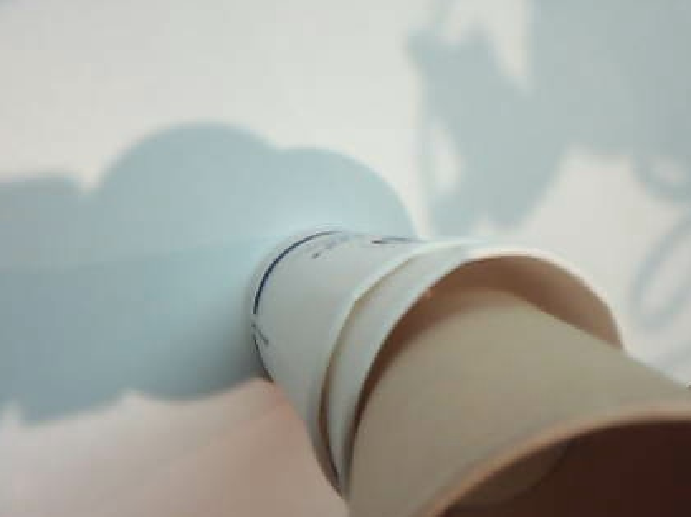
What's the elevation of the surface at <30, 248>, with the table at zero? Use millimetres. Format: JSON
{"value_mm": 0}
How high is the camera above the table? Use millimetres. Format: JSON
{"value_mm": 226}
